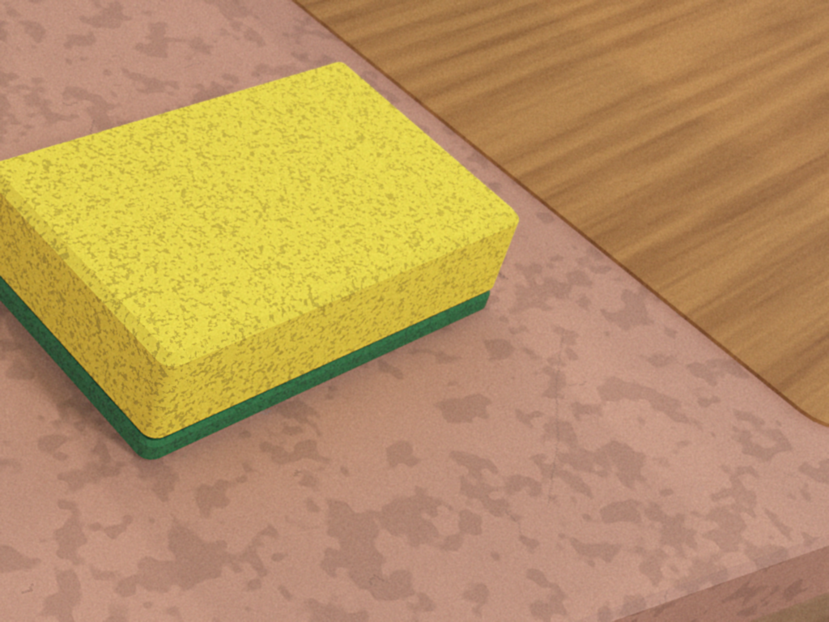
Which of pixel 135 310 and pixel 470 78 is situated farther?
pixel 470 78

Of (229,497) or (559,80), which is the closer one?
(229,497)

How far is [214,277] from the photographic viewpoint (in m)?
0.347

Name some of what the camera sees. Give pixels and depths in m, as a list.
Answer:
- sponge [241, 251]: 0.355 m

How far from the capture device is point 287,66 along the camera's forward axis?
47.0 centimetres

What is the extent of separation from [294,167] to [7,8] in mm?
124

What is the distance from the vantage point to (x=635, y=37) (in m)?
0.533

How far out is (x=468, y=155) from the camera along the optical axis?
0.461 meters

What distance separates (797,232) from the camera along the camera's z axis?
474 mm

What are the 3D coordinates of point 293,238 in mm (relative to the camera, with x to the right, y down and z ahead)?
(-27, -16, 363)

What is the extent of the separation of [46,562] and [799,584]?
18.3 cm

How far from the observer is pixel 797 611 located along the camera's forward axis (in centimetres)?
167.3

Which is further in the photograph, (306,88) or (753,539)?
(306,88)

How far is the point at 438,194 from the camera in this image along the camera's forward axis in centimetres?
38.9

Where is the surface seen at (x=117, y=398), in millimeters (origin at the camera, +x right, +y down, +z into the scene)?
(-63, 19, 344)

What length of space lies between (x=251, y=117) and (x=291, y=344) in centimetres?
6.8

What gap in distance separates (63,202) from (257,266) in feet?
0.146

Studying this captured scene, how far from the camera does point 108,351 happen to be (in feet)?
1.116
